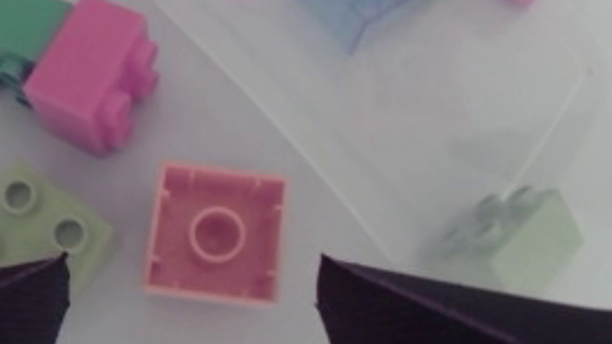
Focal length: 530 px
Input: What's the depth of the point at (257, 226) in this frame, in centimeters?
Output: The depth is 12.8 cm.
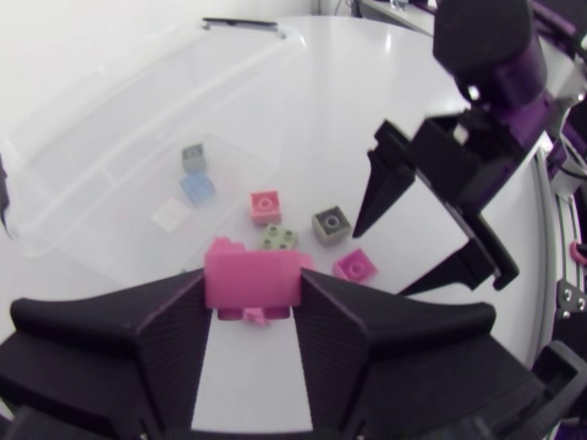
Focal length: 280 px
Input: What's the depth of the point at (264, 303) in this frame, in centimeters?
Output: The depth is 9.3 cm.
